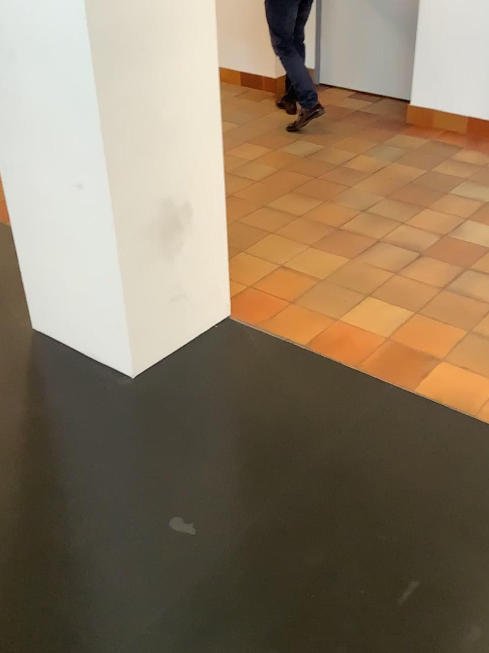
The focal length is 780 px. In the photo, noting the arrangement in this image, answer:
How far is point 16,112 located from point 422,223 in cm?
225

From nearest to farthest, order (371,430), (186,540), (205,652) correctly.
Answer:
(205,652), (186,540), (371,430)

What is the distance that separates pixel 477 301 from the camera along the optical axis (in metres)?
3.48

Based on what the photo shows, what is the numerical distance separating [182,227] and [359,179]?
6.56 feet

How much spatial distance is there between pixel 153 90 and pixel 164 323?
0.91 metres

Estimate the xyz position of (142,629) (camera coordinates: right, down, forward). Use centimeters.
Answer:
(-27, 81, 211)

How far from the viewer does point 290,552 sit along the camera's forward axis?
2.32 metres

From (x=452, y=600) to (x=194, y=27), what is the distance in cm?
201

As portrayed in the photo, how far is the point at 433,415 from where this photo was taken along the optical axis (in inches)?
111

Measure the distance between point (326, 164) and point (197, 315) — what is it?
2022 millimetres

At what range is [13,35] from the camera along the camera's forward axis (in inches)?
102

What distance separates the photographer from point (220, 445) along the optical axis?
8.97ft

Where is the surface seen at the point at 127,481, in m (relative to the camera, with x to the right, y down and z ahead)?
(-0.38, 0.51, 2.59)

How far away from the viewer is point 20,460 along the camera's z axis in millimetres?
2688

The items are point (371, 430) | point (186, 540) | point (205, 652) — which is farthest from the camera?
point (371, 430)

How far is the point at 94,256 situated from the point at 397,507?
137cm

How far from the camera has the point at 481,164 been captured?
489cm

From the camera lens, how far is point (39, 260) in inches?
122

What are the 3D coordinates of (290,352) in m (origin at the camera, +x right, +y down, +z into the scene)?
(0.19, 0.11, 3.19)

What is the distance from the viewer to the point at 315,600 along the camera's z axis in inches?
85.6

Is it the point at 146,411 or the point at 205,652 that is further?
the point at 146,411
